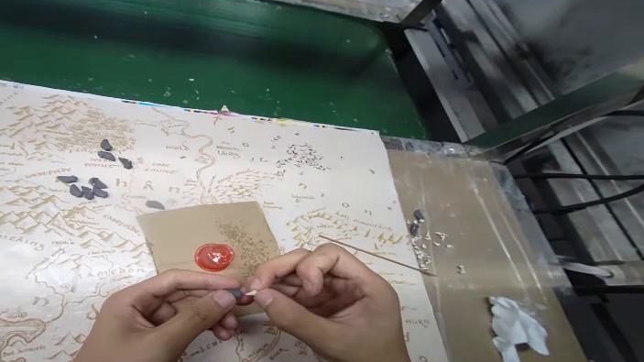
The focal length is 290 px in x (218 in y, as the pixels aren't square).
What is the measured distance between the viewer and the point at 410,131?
1.945 feet

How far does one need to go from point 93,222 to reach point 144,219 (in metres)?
0.053

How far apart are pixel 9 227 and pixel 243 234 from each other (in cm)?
23.8

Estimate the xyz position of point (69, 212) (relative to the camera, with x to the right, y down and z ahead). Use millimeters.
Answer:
(-238, 35, 216)

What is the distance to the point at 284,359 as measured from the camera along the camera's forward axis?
0.256 metres

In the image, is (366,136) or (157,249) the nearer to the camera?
(157,249)

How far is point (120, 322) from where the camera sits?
132 millimetres

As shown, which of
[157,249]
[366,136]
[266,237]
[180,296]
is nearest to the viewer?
[180,296]

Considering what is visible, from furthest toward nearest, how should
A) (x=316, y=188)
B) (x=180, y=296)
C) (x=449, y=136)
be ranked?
1. (x=449, y=136)
2. (x=316, y=188)
3. (x=180, y=296)

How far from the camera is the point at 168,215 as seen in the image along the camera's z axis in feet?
0.876

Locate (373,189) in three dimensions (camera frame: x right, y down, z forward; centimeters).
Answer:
(6.2, 1.7, 45.2)

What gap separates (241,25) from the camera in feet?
1.801

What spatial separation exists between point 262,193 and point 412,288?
0.227m

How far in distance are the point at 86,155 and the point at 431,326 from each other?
0.463 metres

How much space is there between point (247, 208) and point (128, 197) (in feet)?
0.440

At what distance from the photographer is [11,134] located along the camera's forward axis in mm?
222

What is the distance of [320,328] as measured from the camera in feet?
0.573

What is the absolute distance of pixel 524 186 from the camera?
63.9cm

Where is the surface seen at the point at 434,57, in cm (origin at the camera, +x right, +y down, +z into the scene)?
(18.9, -30.7, 76.1)

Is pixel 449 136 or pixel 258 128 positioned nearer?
pixel 258 128

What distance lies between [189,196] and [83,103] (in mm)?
201

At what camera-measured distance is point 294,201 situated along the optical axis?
14.61 inches
